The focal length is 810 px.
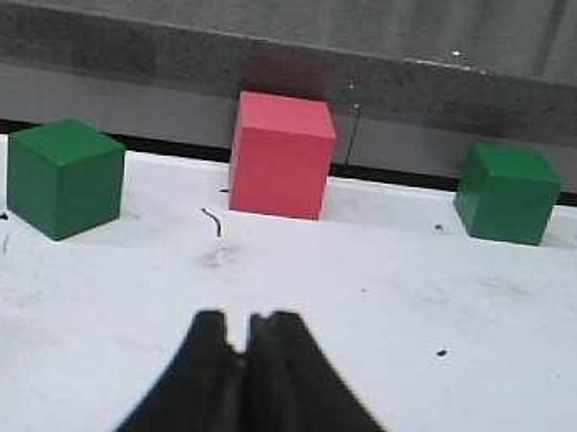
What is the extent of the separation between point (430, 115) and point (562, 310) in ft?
0.54

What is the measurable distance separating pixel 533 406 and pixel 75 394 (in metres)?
0.22

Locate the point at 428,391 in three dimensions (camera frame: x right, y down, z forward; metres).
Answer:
(0.068, 0.085, 0.402)

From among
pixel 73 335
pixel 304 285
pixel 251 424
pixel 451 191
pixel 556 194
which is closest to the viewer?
pixel 251 424

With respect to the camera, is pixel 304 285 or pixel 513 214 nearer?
pixel 304 285

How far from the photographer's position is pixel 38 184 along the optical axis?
44.6cm

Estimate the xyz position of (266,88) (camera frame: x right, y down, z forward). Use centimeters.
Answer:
(-1.5, -8.8, 55.7)

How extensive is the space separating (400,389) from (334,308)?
0.07 m

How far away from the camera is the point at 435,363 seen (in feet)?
1.39

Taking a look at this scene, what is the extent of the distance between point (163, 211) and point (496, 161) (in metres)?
0.22

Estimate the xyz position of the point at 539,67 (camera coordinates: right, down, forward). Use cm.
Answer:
(18.0, -10.7, 58.9)

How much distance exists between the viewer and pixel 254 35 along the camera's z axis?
1.773 ft

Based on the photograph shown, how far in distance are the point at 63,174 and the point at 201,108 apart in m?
0.15

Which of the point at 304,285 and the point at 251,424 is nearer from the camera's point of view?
the point at 251,424

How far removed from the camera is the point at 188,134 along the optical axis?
576 mm

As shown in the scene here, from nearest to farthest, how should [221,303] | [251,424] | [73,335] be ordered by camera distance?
[251,424], [73,335], [221,303]

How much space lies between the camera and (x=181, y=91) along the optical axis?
557mm

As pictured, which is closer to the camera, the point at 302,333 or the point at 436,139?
the point at 302,333

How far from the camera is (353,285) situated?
1.546 ft

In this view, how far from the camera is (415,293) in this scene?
1.562ft

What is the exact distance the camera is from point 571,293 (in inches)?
19.99

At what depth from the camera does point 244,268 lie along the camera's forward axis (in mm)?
466

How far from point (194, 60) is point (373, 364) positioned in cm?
24.7
